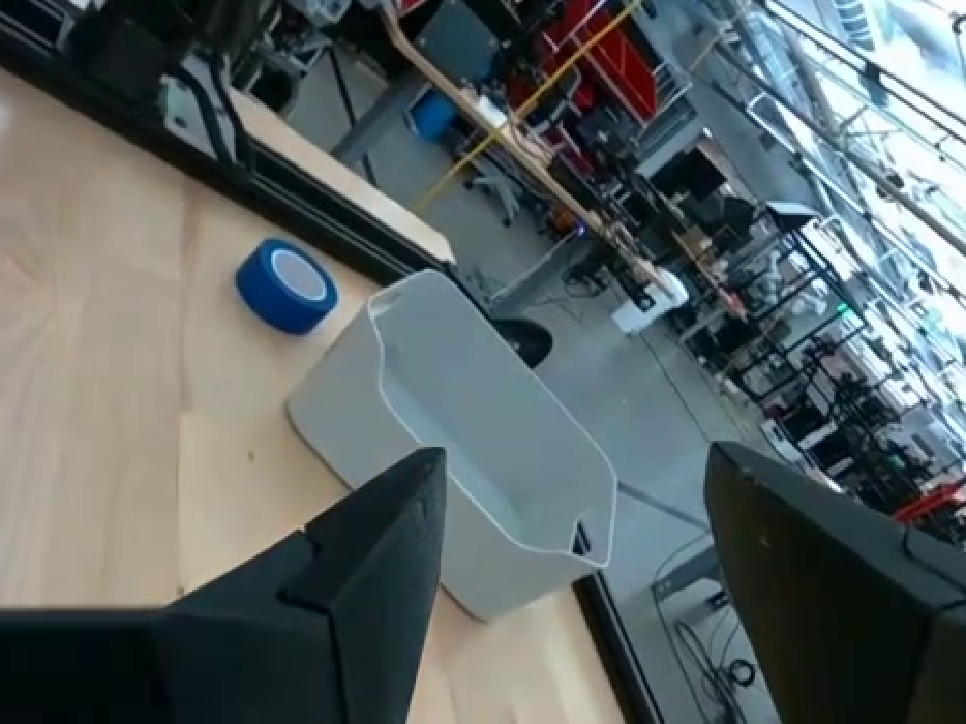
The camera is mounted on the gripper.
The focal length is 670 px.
If only the white bin at [420, 381] can move, must it move right to line up with the gripper?
Yes.
which direction does the blue roll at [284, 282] have to move sideways to be centered in the pic?
Right.
